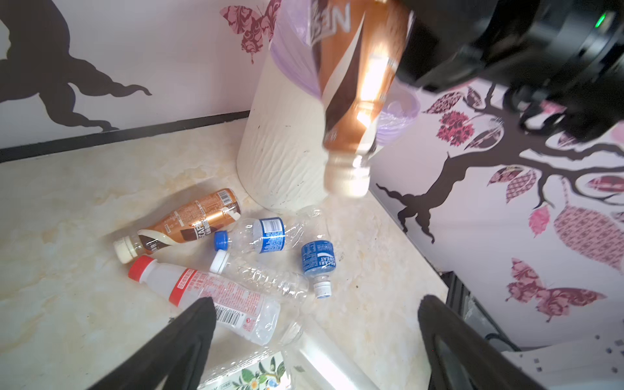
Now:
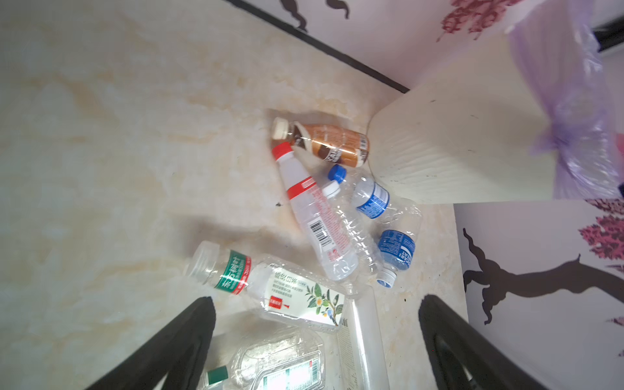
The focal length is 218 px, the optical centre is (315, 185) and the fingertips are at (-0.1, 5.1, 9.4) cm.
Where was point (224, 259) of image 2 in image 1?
out of view
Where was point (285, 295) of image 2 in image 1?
out of view
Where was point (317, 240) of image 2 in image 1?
[227, 323]
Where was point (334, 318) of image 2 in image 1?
[280, 384]
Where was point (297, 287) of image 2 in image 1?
out of view
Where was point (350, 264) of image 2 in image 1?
[271, 318]
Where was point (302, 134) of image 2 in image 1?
[153, 237]
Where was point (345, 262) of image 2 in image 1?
[264, 321]
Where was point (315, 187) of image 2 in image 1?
[194, 277]
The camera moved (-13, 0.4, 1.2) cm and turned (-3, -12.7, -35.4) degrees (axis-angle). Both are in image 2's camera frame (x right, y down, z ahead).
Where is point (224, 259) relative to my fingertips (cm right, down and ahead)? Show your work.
Same point in image 1: out of view, so can't triangulate
Depth by eye ≈ 23.6 cm
Right of the camera ≈ -9.9 cm
Down from the camera ≈ 7.5 cm
Offset = (right, down, depth) - fingertips = (-9.9, 7.5, 23.6) - (-0.1, 5.1, 9.4) = (-9.8, 2.4, 14.2) cm
If I closed now, would that point be between the fingertips? no
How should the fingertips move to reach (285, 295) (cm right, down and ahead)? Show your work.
Same point in image 1: out of view, so can't triangulate
Depth by eye ≈ 26.2 cm
Right of the camera ≈ -3.7 cm
Down from the camera ≈ 12.3 cm
Offset = (right, down, depth) - fingertips = (-3.7, 12.3, 26.2) - (-0.1, 5.1, 9.4) = (-3.6, 7.2, 16.8) cm
If I closed now, would that point be between the fingertips? no
